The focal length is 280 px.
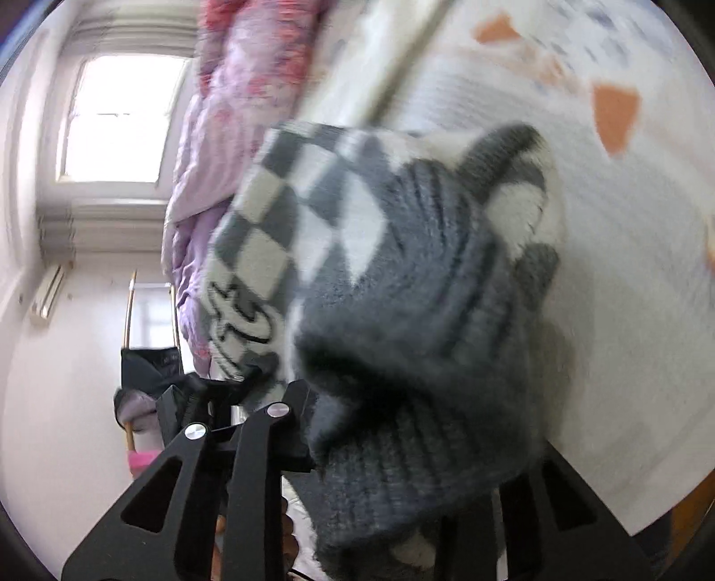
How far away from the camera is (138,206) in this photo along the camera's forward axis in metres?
2.17

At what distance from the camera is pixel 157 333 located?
202.8 centimetres

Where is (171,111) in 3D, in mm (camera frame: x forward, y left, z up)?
(1891, 1854, 1834)

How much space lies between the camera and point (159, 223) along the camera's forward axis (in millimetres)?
2418

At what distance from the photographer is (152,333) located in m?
1.99

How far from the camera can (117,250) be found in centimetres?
225.2

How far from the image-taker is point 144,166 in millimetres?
2102

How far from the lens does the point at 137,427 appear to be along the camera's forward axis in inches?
46.12

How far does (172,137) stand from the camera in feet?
6.69

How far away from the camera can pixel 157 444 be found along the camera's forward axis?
1225 millimetres
